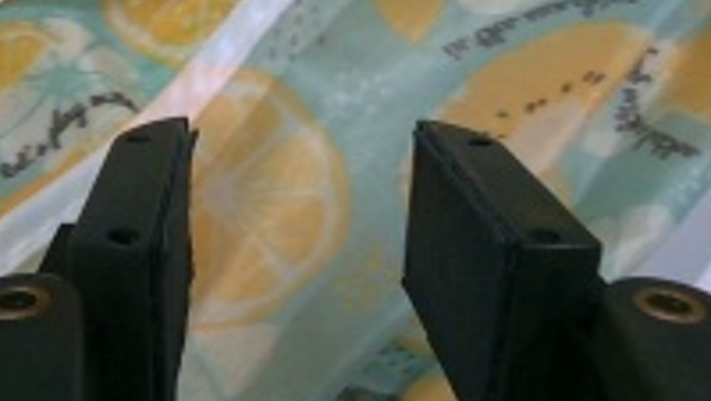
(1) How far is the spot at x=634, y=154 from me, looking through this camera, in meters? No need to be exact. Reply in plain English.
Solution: 0.16 m, roughly.
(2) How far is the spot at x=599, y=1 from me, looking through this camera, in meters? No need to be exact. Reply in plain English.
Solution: 0.15 m, roughly.
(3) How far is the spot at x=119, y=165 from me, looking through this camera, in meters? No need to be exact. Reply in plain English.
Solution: 0.09 m, roughly.
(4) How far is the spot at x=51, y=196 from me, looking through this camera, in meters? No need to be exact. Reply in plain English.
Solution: 0.13 m, roughly.
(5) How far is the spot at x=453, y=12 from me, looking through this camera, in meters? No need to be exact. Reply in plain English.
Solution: 0.15 m, roughly.
